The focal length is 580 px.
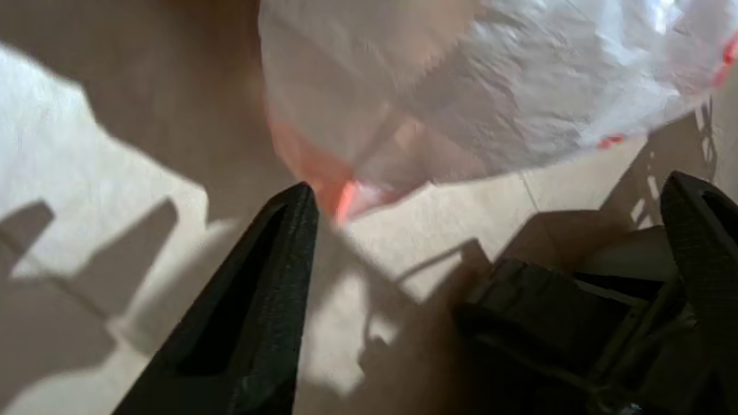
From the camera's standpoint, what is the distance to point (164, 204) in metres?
0.349

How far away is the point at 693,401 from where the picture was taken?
291 mm

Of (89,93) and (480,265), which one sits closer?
(89,93)

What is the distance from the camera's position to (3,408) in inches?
12.54

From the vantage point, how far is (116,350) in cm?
34.7

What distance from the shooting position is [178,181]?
35.1cm

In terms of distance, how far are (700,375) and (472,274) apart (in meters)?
0.234

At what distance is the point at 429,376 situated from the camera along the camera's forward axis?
19.15 inches

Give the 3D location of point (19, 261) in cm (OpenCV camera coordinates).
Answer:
(-17.5, 2.8, 31.2)

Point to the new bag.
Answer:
(509, 47)

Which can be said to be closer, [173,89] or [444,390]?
[173,89]

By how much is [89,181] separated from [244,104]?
0.317 feet

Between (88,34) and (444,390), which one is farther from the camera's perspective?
(444,390)

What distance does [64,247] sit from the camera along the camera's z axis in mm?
323

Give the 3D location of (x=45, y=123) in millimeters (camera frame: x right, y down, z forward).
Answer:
(-160, -42, 310)

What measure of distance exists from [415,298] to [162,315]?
200 millimetres

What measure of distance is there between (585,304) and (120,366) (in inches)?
11.90

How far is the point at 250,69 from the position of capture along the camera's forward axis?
0.365 m
